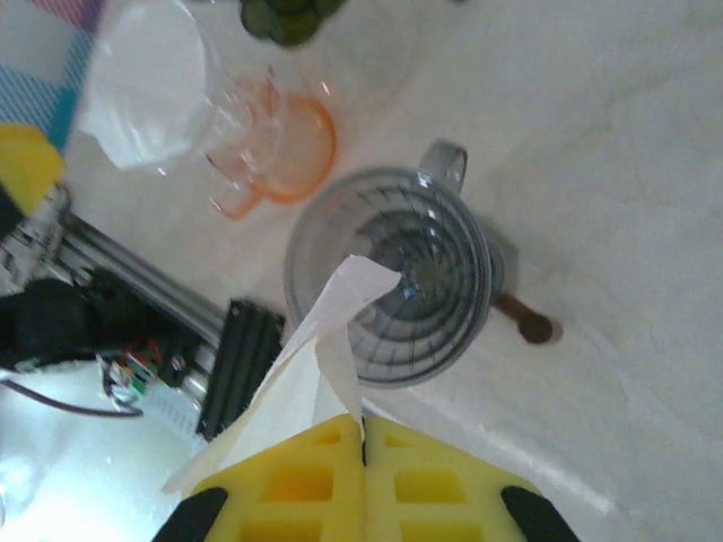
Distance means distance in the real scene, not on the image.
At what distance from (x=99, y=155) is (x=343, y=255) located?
1.610 feet

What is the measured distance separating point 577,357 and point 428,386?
119mm

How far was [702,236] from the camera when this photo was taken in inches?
11.52

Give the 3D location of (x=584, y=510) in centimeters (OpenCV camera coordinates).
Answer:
(16.8, 17.5, 32.2)

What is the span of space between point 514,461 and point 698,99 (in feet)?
0.944

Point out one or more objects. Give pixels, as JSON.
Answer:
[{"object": "folded white paper filter", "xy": [297, 377]}, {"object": "grey ribbed dripper", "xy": [424, 282]}]

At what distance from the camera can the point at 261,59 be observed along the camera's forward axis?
0.460 meters

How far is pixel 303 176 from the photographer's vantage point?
433 mm

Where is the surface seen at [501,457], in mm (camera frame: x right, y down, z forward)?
(115, 147, 349)

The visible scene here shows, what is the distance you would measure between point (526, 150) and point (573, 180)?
41mm

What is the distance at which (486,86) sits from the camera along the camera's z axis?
1.170 feet

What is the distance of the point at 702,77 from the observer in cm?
29.3

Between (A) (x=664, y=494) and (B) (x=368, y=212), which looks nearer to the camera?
(B) (x=368, y=212)

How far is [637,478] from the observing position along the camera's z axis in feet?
1.009

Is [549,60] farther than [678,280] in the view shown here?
Yes

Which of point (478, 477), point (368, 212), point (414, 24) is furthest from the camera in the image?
point (414, 24)

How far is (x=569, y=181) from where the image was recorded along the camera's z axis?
329 millimetres

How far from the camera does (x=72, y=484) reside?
1.953 feet
